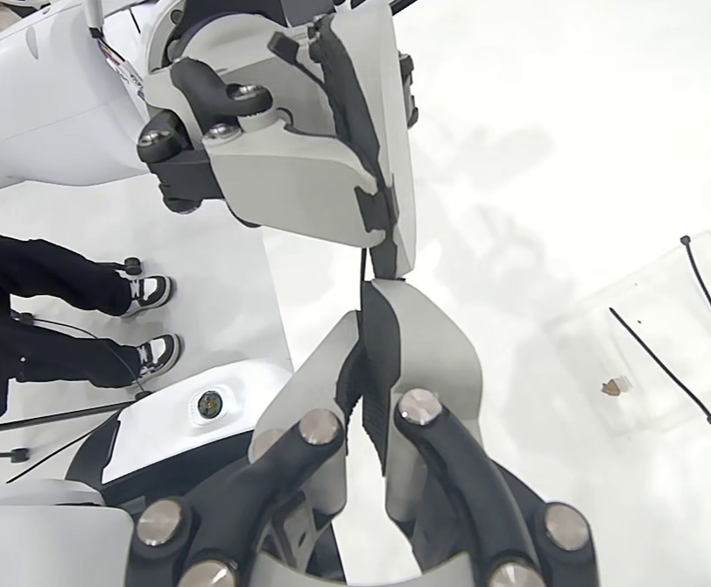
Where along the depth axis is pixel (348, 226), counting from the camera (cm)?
Approximately 9.6 centimetres.
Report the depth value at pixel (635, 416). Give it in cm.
Approximately 27.3 centimetres.
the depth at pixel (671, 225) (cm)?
Approximately 28.2 centimetres.
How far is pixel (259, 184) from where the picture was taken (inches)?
Approximately 4.0 inches.
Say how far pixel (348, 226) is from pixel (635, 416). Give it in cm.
Approximately 27.7 centimetres.
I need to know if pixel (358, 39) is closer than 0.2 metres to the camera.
Yep.
